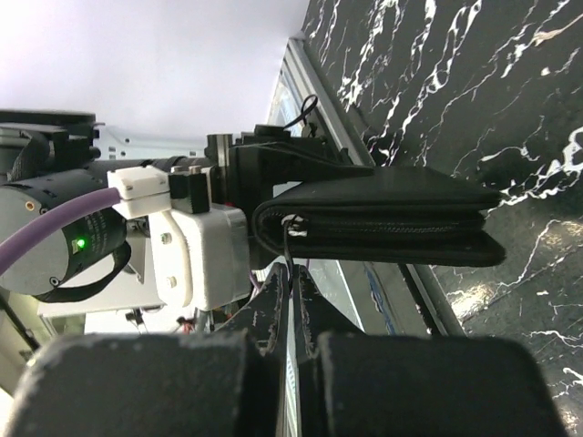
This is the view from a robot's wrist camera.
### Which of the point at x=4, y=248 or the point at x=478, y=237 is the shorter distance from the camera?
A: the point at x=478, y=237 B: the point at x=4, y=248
B: the point at x=4, y=248

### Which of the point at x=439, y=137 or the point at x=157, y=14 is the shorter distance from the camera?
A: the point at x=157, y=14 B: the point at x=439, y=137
B: the point at x=439, y=137

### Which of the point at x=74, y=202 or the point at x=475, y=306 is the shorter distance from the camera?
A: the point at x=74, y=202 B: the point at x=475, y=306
A: the point at x=74, y=202

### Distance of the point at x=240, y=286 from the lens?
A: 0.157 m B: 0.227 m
A: 0.157 m

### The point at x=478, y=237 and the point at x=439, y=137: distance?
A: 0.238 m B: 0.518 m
A: 0.238 m

